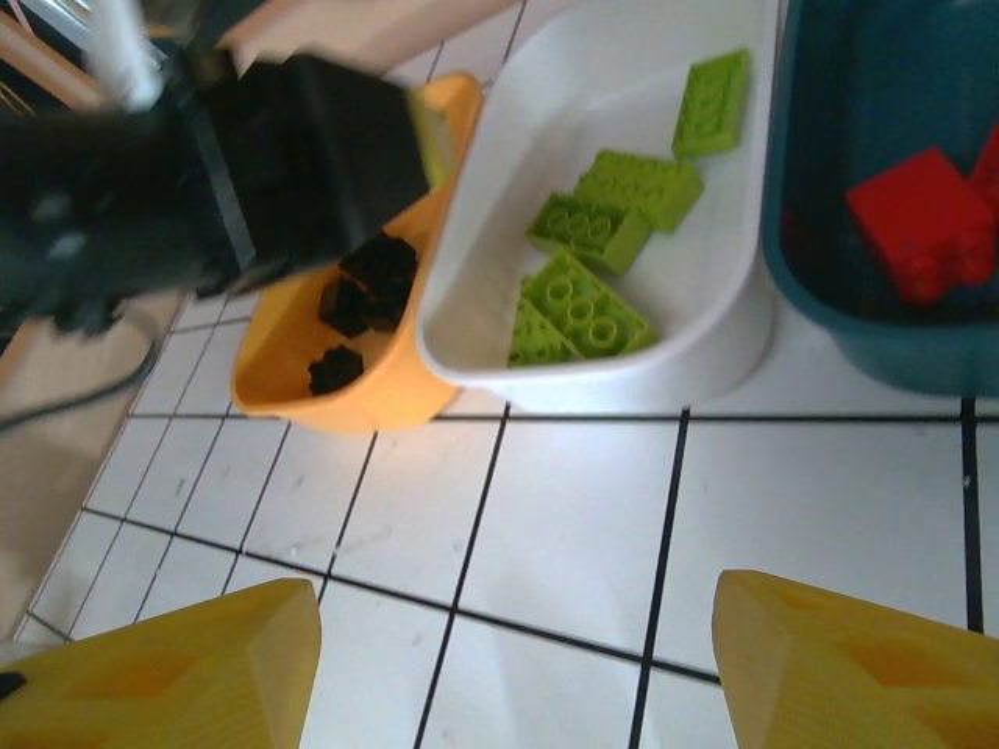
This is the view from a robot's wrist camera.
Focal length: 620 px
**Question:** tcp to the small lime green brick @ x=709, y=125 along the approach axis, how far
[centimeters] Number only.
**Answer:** 27.6

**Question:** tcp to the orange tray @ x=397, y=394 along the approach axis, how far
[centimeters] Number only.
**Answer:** 21.9

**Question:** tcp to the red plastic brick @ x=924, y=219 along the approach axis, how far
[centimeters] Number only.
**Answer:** 14.6

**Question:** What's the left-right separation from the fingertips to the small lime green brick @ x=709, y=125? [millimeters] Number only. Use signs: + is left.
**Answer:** -106

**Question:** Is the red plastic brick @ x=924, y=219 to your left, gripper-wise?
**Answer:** nope

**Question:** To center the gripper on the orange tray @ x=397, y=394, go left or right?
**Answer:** left

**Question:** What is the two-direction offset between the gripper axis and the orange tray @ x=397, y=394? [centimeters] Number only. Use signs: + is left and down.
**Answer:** [5.6, 7.8]

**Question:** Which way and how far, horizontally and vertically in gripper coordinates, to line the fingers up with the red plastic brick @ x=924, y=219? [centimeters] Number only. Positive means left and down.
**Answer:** [-14.4, -2.8]

